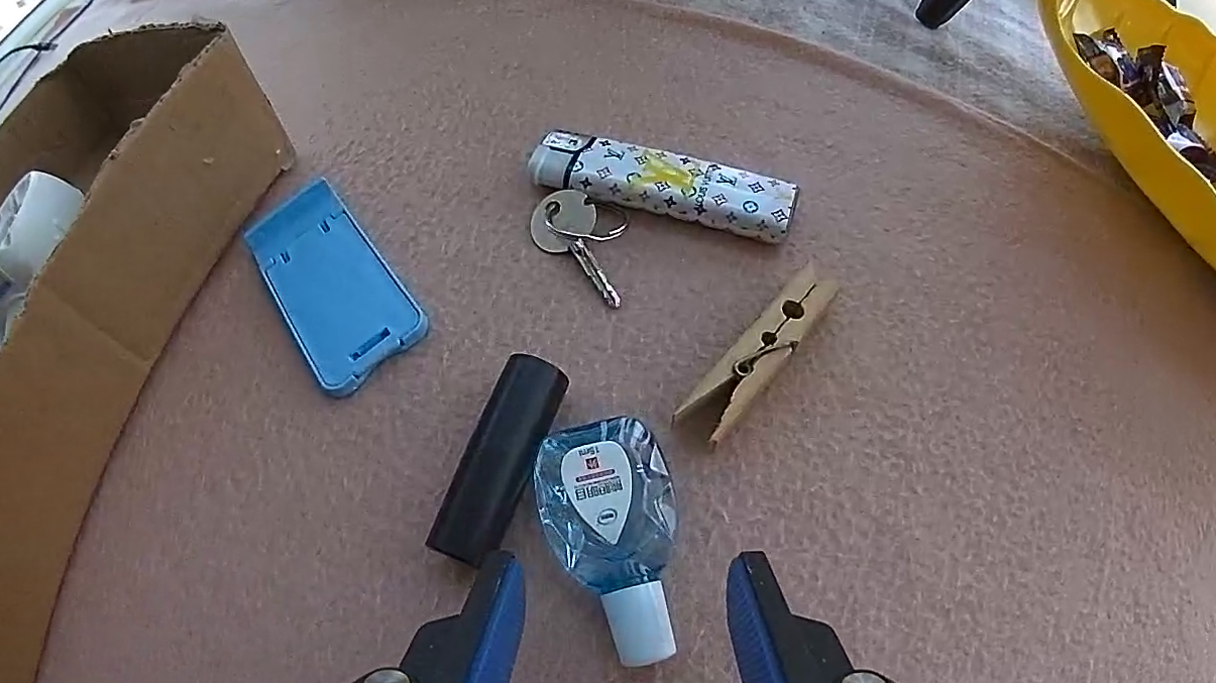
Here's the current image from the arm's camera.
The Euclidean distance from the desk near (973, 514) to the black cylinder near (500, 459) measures 0.121 metres.
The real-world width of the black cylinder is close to 0.016 metres.
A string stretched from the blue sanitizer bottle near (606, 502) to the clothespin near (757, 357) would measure 0.052 metres.
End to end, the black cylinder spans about 0.051 metres.
